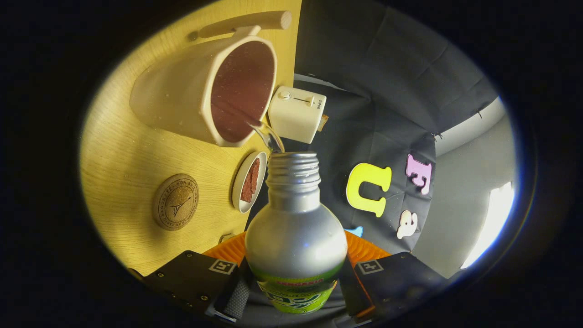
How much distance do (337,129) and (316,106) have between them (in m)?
0.424

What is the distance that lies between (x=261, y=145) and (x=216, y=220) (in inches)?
13.50

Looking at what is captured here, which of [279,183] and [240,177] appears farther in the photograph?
[240,177]

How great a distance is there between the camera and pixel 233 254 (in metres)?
0.081

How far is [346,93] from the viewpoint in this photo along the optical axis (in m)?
0.842

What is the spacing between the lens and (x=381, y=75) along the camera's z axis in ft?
1.963

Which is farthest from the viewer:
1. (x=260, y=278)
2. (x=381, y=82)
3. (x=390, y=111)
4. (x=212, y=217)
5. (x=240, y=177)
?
(x=390, y=111)

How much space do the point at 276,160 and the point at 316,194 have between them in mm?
32

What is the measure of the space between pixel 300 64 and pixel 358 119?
20.74 inches

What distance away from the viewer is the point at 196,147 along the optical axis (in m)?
0.208

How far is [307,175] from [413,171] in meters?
1.121

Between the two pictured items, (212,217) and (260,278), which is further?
(212,217)

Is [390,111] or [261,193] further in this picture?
[390,111]

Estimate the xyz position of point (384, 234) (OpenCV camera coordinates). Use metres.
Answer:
(0.558, 0.481, 0.669)

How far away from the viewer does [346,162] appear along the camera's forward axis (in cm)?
73.8

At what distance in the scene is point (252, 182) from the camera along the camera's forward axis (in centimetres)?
45.9

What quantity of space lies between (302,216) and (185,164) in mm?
206

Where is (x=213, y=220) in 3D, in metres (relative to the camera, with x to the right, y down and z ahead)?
(-0.183, 0.149, 0.292)

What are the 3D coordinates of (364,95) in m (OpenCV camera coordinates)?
(0.475, -0.527, 0.801)

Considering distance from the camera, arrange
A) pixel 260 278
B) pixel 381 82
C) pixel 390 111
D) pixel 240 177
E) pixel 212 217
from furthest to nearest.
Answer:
1. pixel 390 111
2. pixel 381 82
3. pixel 240 177
4. pixel 212 217
5. pixel 260 278

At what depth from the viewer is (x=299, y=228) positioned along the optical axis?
7.1 cm

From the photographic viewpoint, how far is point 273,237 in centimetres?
7.0

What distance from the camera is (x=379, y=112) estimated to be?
2.745 feet
